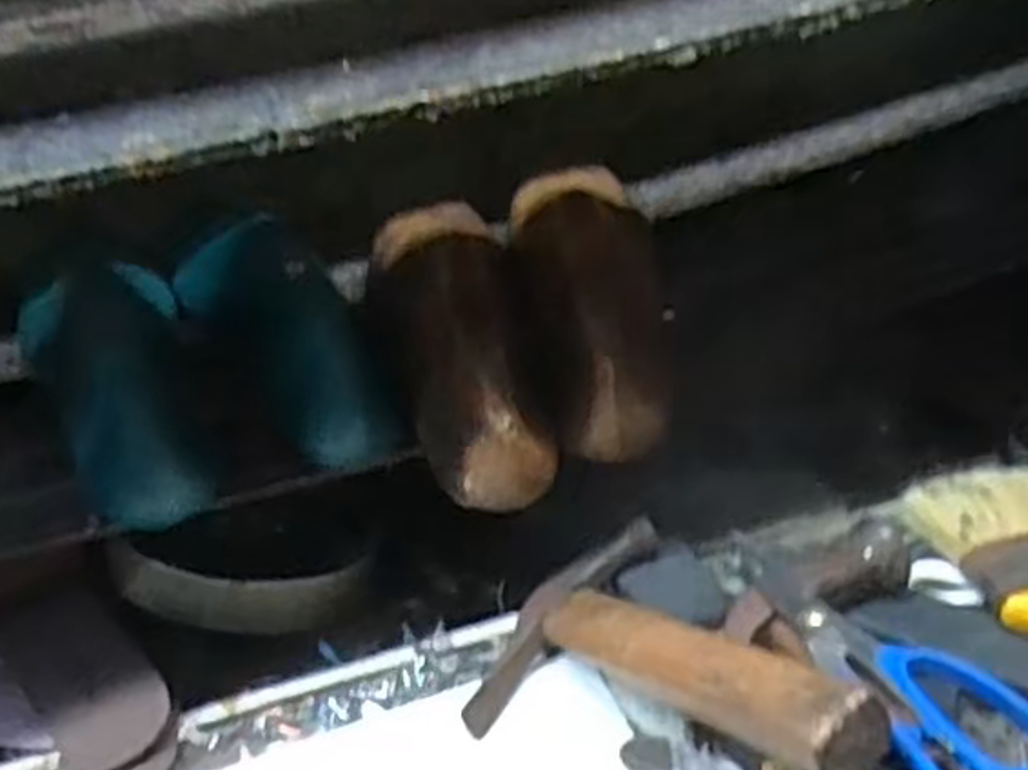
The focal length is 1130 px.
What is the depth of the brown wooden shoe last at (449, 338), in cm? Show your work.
Edge pixels: (415, 209), (500, 513)
Physical size ≈ 14.1 cm
Size in pixels = sqrt((500 - 415)^2 + (513 - 209)^2) = 316 px
Distance from the camera = focal length * physical size / size in pixels = 1130 * 14.1 / 316 = 50.4 cm
